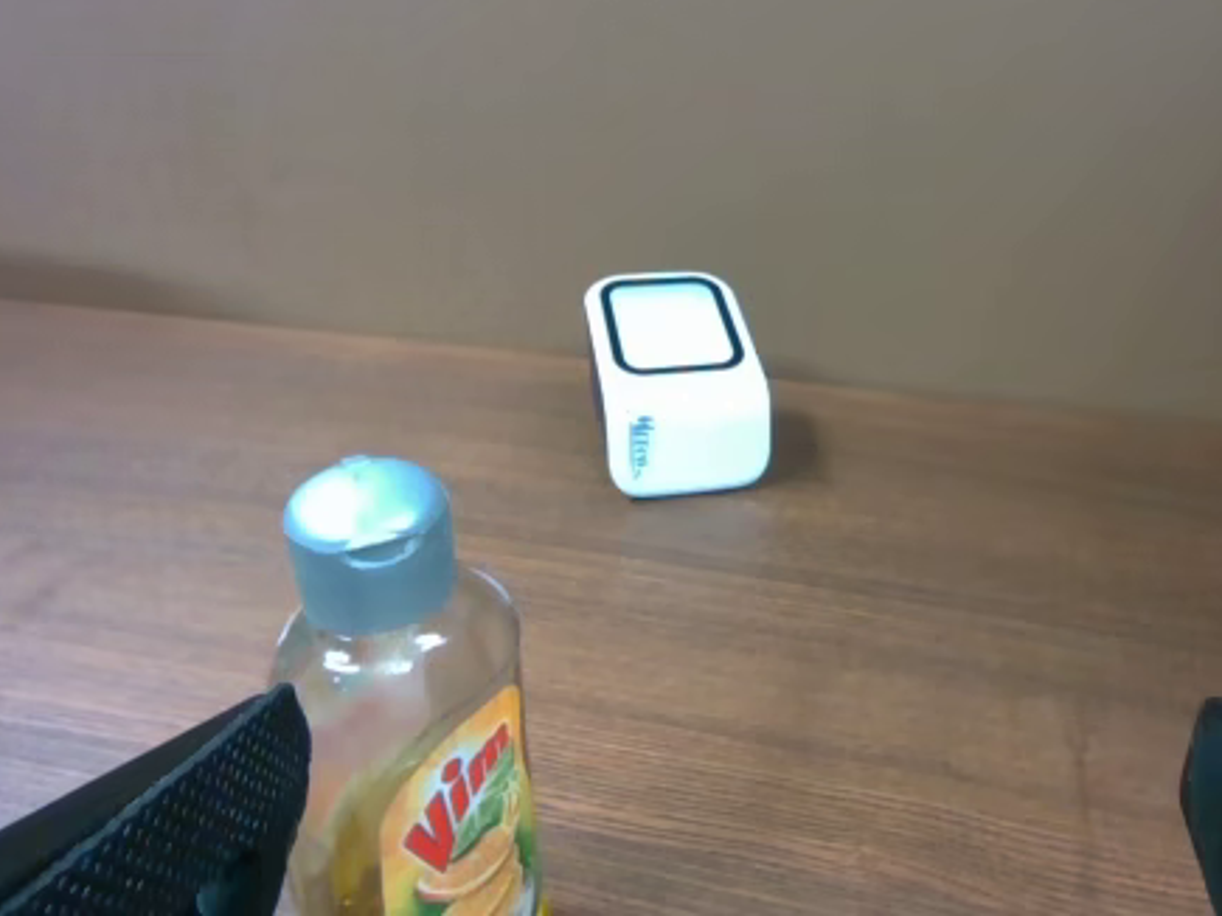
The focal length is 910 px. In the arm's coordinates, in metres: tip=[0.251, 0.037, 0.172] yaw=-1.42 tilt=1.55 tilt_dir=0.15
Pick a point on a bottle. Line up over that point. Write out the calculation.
Bottle: pixel (397, 653)
Where the gripper would land: below the image
Offset right in the image ≈ -0.069 m
Offset up in the image ≈ 0.075 m
Image right, in the arm's axes = (cos(yaw), sin(yaw)) = (cos(-1.42), sin(-1.42)) = (0.150, -0.989)
Image up, in the arm's axes = (-sin(yaw), cos(yaw)) = (0.989, 0.150)
Move = offset right * image right + offset up * image up = -0.069 * (0.150, -0.989) + 0.075 * (0.989, 0.150) = (0.064, 0.079) m
Goal = tip + move = (0.251, 0.037) + (0.064, 0.079) = (0.315, 0.116) m
Length of the move = sqrt(0.064^2 + 0.079^2) = 0.102 m
Lined up to begin with (within 0.02 m)? 0.102 >= 0.02, so no
